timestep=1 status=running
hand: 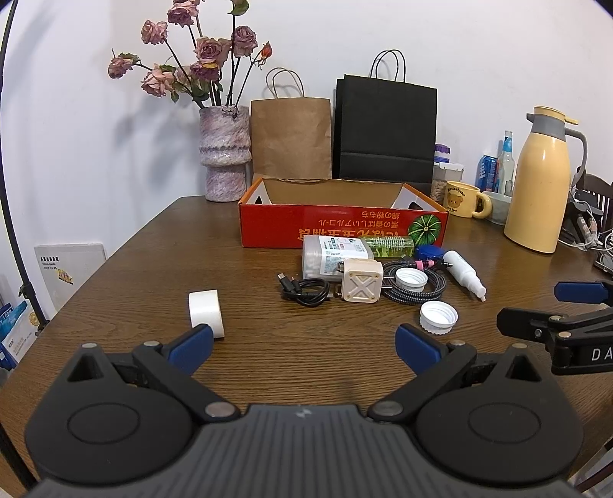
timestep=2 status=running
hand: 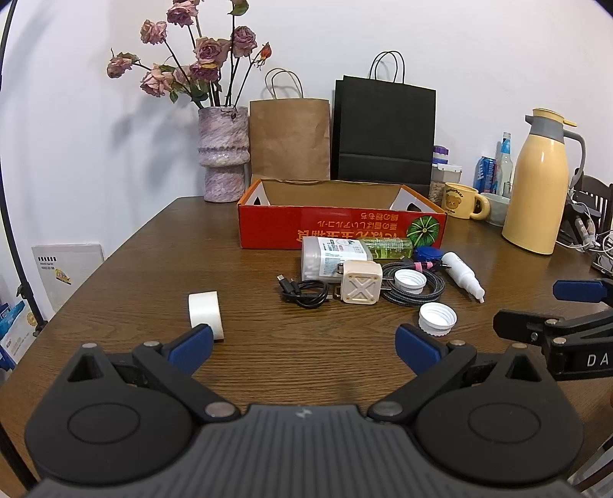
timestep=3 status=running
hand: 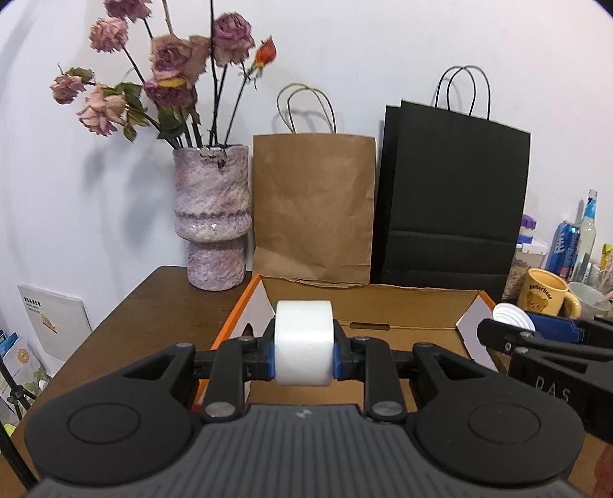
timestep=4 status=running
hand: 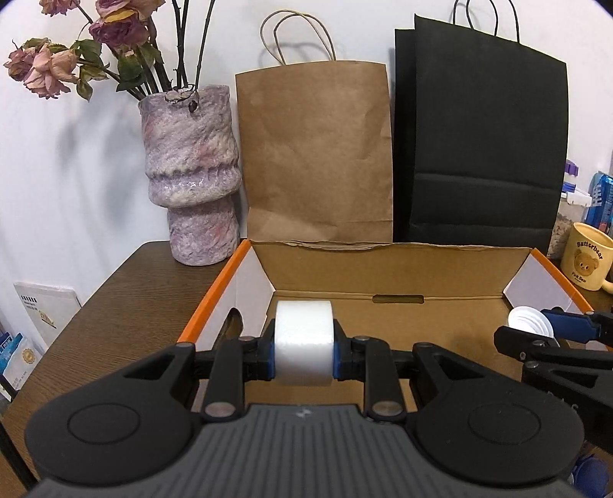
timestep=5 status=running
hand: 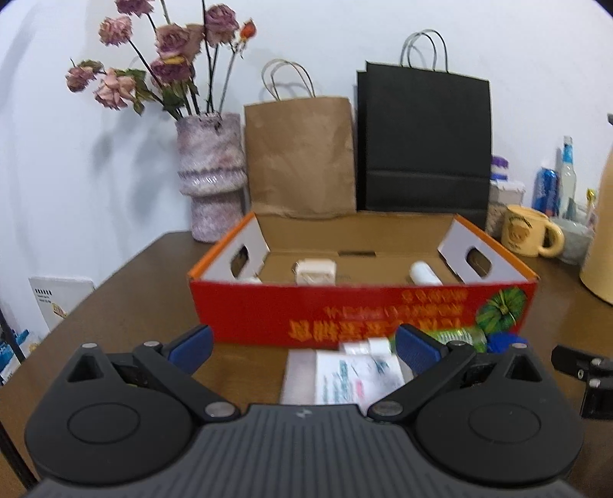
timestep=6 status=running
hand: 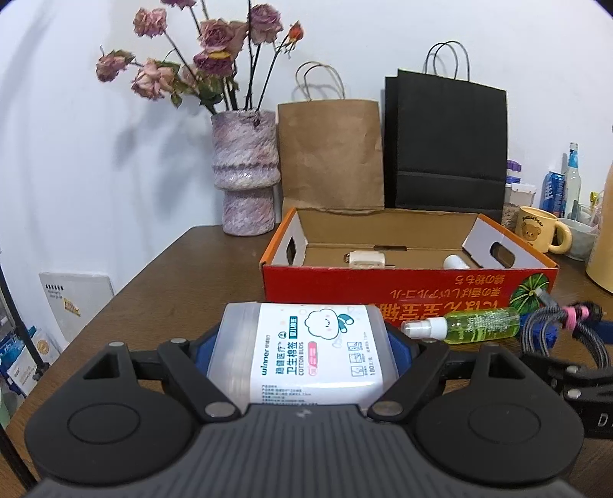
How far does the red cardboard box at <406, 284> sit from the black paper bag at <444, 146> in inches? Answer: 14.5 inches
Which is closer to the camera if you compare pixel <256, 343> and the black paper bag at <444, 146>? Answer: pixel <256, 343>
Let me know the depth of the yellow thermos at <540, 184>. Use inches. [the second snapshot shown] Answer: 16.6 inches
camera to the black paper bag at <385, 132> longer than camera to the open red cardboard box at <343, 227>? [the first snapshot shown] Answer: yes
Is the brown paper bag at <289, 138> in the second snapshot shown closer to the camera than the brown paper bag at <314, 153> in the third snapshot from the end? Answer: no
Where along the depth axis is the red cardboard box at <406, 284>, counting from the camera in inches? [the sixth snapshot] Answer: 9.8 inches
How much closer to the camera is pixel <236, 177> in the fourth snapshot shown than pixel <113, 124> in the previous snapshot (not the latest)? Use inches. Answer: 7.0 inches
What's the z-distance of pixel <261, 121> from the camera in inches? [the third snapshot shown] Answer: 18.7 inches
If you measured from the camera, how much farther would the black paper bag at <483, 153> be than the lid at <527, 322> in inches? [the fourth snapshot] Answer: 5.4 inches
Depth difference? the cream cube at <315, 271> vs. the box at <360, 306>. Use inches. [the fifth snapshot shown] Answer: 3.4 inches
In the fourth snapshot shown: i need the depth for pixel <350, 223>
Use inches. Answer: 14.8 inches
